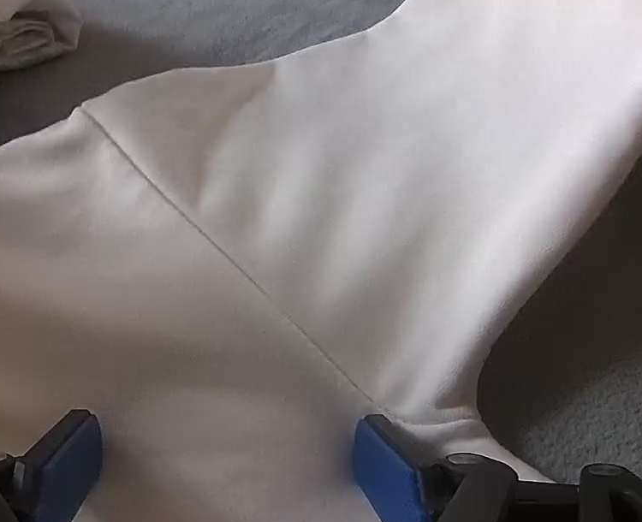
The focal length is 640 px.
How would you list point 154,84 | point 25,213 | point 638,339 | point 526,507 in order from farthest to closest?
point 154,84 → point 25,213 → point 638,339 → point 526,507

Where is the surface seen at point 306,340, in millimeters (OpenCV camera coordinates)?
(-4, 20, 159)

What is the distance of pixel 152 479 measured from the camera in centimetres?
13.3

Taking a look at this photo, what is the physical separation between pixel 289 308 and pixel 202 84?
11.9 cm

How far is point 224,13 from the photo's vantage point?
325mm

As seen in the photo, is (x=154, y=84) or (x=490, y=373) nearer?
(x=490, y=373)

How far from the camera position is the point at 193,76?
0.811ft

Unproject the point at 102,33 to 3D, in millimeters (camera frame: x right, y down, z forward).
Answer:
(-113, -122, 311)

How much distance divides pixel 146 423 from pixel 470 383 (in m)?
0.075

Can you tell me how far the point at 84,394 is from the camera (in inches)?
5.71

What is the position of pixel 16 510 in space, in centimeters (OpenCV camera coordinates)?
(-4.5, 3.8, 8.4)

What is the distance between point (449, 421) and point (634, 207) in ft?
0.374

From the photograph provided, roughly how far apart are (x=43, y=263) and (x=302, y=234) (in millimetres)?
77

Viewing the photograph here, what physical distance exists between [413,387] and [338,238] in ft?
0.179

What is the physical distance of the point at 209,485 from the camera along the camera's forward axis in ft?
0.436

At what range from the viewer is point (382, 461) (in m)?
0.118

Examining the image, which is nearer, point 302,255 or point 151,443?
point 151,443

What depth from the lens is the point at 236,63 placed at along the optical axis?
0.276 metres

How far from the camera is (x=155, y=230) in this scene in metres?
0.189

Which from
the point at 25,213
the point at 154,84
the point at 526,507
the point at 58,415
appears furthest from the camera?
the point at 154,84

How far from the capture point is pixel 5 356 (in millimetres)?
148

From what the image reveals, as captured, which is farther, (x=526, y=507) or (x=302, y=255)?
(x=302, y=255)

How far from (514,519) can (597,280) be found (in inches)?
4.07
